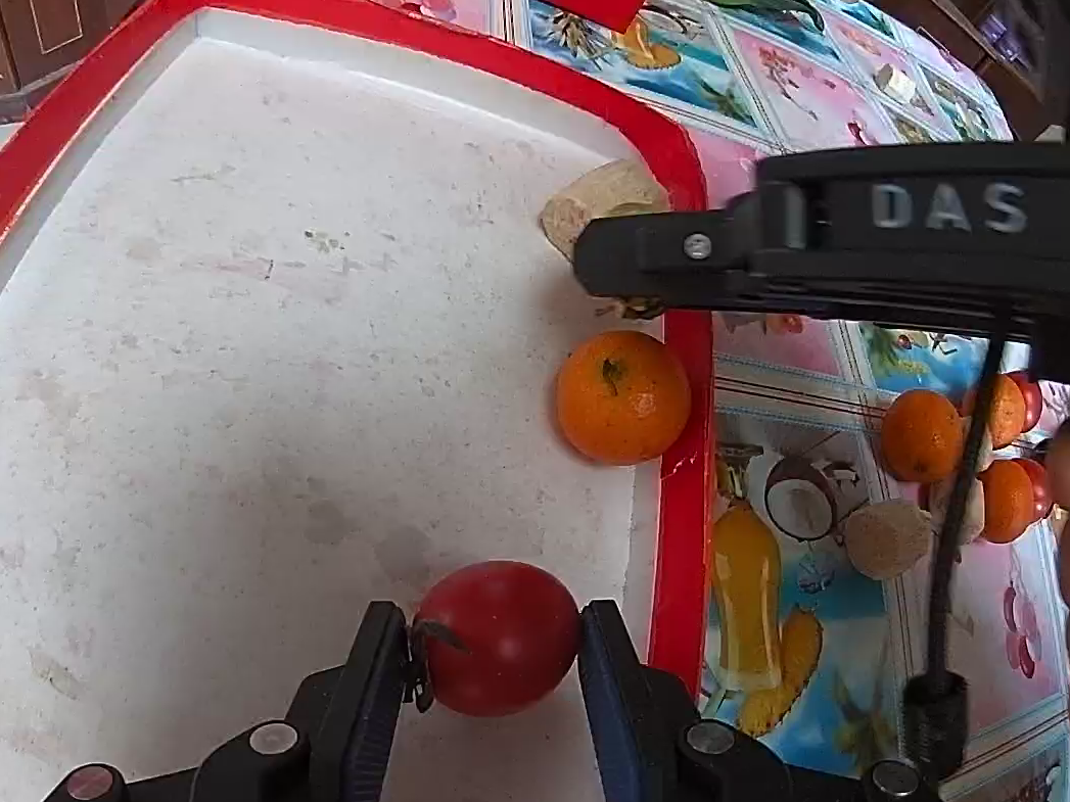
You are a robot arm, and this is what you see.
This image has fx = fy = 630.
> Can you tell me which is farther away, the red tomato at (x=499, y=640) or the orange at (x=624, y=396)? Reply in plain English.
Of the red tomato at (x=499, y=640) and the orange at (x=624, y=396), the more distant from the viewpoint is the orange.
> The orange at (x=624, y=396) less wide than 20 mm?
no
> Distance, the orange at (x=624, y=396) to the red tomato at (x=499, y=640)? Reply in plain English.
The orange at (x=624, y=396) and the red tomato at (x=499, y=640) sit about 72 mm from each other.
